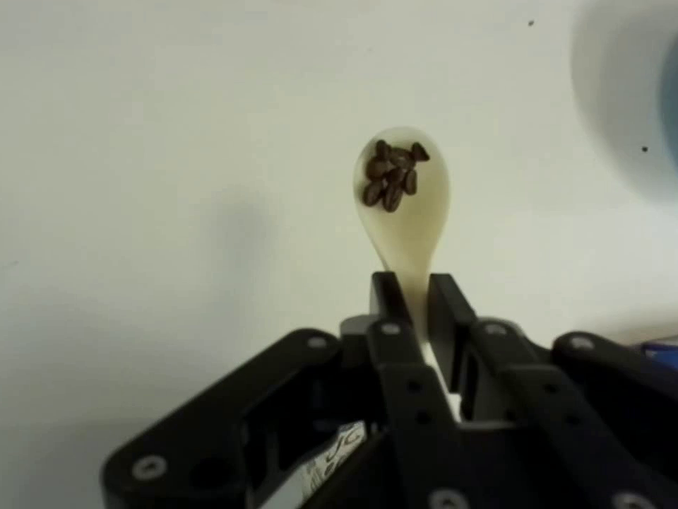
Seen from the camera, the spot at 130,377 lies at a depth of 11.3in.
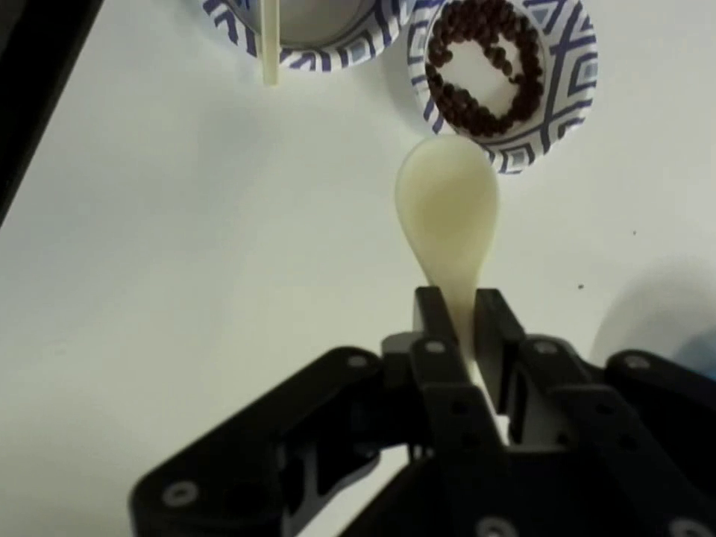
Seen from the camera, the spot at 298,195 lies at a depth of 14.4in.
